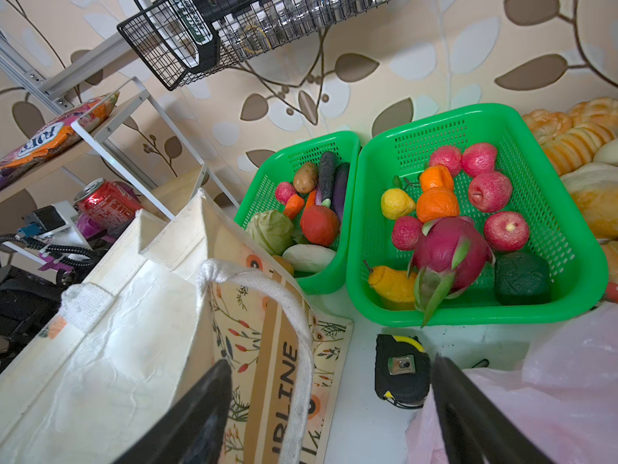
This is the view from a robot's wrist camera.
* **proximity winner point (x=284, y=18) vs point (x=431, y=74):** Point (x=284, y=18).
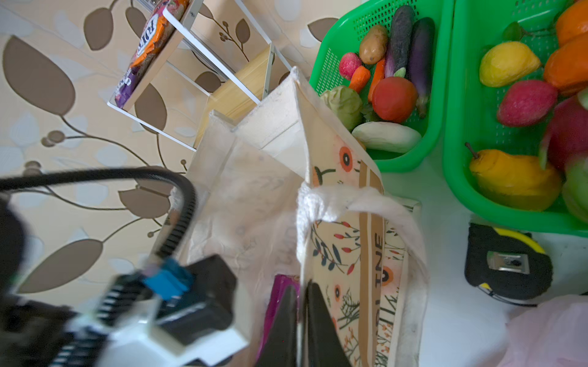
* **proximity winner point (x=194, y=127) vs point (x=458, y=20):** Point (x=458, y=20).
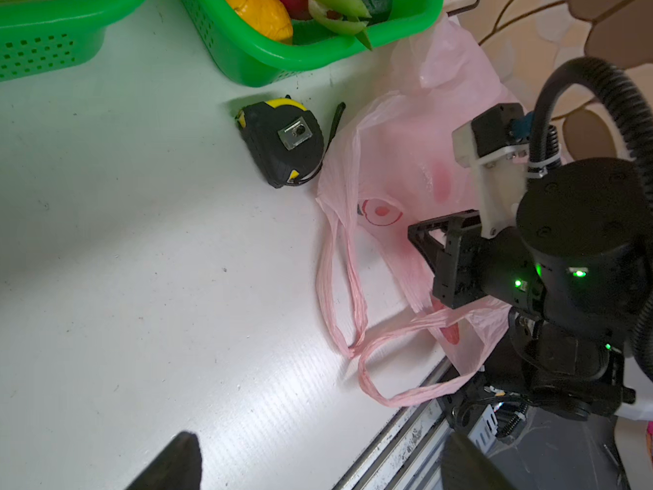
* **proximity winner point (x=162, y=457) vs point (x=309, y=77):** Point (x=162, y=457).
